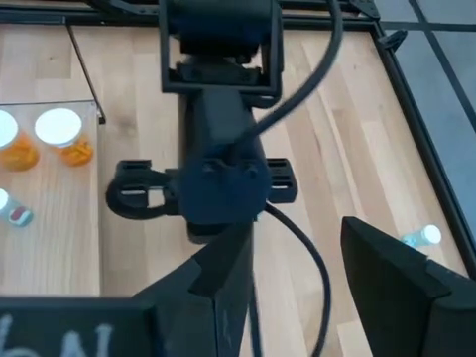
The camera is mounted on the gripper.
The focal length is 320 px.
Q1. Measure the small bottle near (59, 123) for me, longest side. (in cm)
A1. 7.2 cm

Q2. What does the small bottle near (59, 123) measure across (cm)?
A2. 4.1 cm

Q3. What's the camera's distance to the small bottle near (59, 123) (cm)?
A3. 34.9 cm

